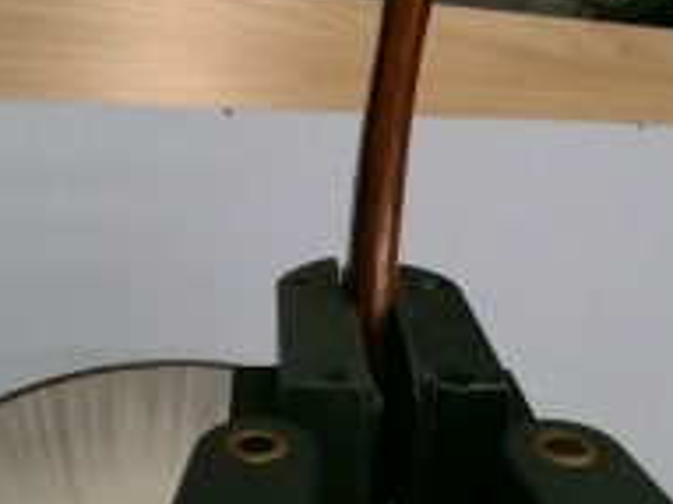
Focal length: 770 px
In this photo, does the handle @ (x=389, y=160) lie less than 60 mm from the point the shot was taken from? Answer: no
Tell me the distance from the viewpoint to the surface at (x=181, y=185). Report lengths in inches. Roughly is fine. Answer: 10 in
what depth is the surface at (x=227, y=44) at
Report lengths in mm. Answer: 329 mm
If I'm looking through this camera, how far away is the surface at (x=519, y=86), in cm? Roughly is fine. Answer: 39 cm
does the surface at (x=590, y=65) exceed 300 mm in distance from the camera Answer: yes
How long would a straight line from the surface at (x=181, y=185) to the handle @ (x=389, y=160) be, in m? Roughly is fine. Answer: 0.16 m
